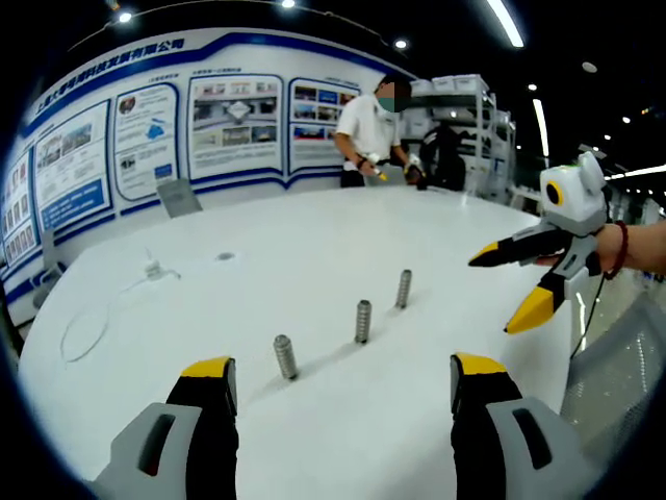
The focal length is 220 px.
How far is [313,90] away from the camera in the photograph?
191.8cm

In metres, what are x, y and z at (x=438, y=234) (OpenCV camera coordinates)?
(0.278, -0.059, 0.578)

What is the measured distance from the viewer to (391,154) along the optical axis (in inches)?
63.07

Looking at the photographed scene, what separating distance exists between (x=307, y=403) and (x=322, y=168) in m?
2.510

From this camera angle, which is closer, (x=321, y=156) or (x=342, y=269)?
(x=342, y=269)

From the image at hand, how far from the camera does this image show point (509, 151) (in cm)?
231.7

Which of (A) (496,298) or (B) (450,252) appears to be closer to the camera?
(A) (496,298)

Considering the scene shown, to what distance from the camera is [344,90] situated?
6.963ft

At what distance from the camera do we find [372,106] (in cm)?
125.6

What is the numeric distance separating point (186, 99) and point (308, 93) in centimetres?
128.2

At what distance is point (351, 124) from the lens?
1.280m

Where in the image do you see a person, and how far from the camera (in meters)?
(366, 136), 1.357 meters

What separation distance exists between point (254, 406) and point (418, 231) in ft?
1.873

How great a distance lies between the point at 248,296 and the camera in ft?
1.040

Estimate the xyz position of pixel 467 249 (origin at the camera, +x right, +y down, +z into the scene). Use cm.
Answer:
(32.2, -1.6, 49.1)

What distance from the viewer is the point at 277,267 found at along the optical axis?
0.403 m

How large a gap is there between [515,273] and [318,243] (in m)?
0.465

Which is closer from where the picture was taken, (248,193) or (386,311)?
(386,311)
